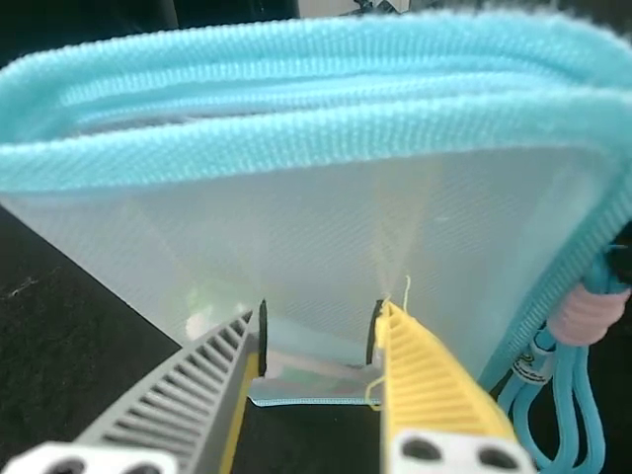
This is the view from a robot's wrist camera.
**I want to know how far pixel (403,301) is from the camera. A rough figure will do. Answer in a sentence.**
Pixel (403,301) lies at roughly 17 centimetres from the camera.

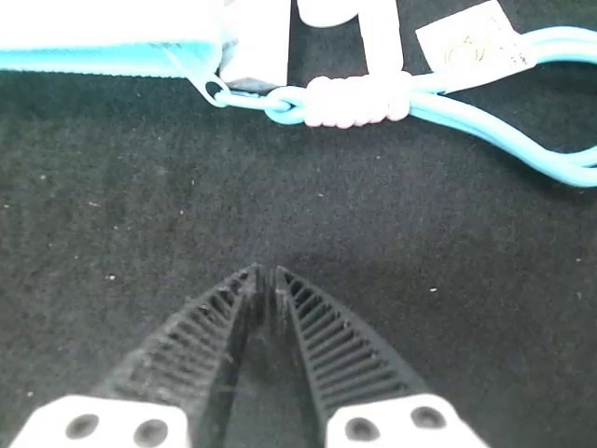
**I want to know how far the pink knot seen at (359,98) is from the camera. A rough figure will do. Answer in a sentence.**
The pink knot seen at (359,98) lies at roughly 14 centimetres from the camera.

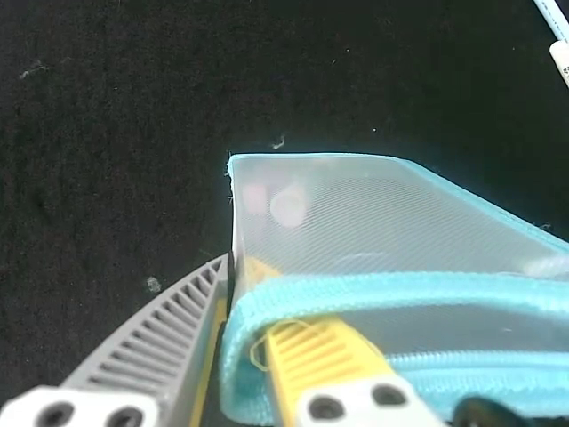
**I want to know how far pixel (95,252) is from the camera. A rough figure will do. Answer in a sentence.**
Pixel (95,252) lies at roughly 27 centimetres from the camera.

